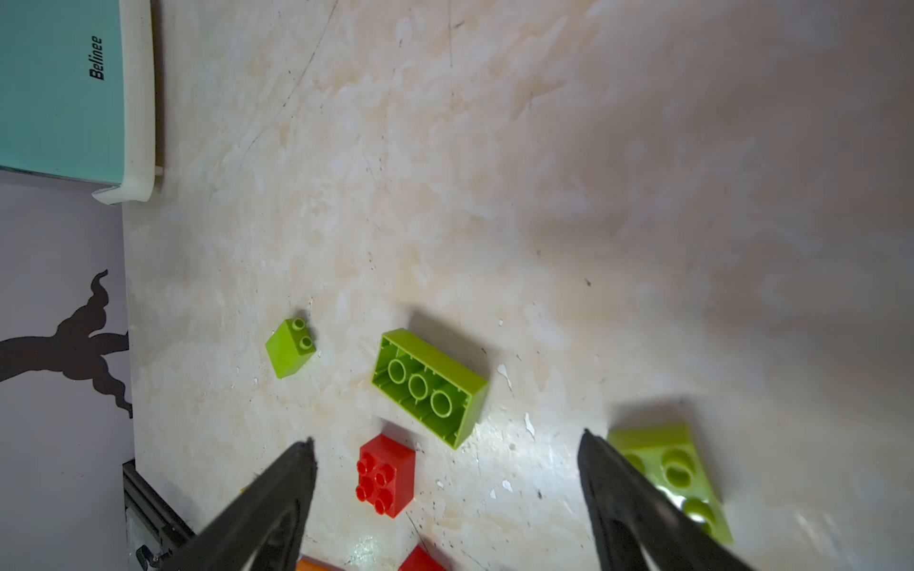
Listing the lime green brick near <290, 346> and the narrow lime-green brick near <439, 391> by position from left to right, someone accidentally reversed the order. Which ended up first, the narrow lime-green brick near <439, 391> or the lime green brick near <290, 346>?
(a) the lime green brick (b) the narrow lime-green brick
(b) the narrow lime-green brick
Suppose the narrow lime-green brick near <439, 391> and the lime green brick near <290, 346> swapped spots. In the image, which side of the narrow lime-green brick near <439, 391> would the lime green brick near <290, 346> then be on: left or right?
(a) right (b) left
(a) right
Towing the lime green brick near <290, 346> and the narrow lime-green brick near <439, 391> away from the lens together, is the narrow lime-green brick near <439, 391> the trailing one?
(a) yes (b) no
(a) yes
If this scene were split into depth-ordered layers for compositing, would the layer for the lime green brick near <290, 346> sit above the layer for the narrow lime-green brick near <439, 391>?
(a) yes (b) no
(b) no
